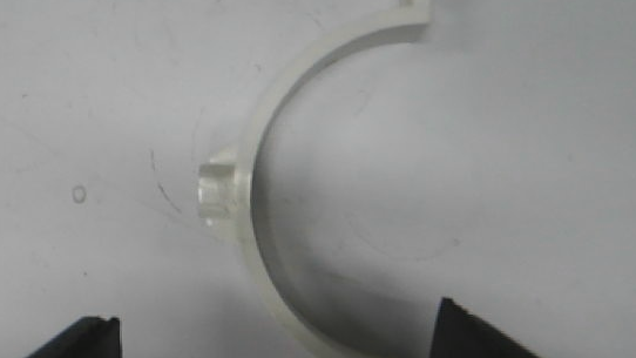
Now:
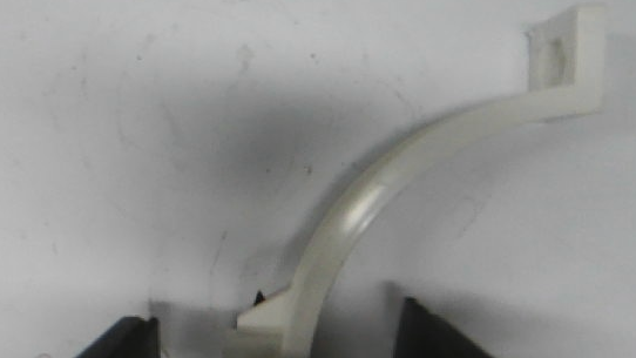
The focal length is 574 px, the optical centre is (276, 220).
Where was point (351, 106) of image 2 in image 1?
[287, 27]
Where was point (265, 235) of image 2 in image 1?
[229, 110]
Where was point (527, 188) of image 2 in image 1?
[401, 84]
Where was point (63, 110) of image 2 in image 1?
[99, 24]
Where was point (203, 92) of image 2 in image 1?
[191, 15]
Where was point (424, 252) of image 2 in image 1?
[333, 125]
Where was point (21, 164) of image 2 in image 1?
[70, 59]
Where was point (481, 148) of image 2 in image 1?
[372, 57]
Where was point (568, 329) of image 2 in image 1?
[427, 178]
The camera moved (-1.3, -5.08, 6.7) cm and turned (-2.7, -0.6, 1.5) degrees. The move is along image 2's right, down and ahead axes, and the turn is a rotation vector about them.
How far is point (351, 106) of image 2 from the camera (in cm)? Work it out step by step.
Same point in image 1: (287, 27)
Lens distortion: small
Without the rotation = (287, 27) rotated by (2.7, 0.6, -1.5) degrees = (288, -4)
Parallax in y = -4 - 106 = -110 px
Pixels from centre = -4 - 220 = -224 px
Depth = (focal length * move down - pixels from centre * move ahead) / parallax = (574 * (-5.08) - (-224) * 6.7) / (-110) = (-2915.92 - (-1500.8)) / (-110) = -1415.12 / (-110) = 12.9 cm
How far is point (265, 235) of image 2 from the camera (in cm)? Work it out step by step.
Same point in image 1: (229, 110)
Lens distortion: small
Without the rotation = (229, 110) rotated by (2.7, 0.6, -1.5) degrees = (231, 83)
Parallax in y = 83 - 235 = -152 px
Pixels from centre = 83 - 220 = -137 px
Depth = (focal length * move down - pixels from centre * move ahead) / parallax = (574 * (-5.08) - (-137) * 6.7) / (-152) = (-2915.92 - (-917.9)) / (-152) = -1998.02 / (-152) = 13.1 cm
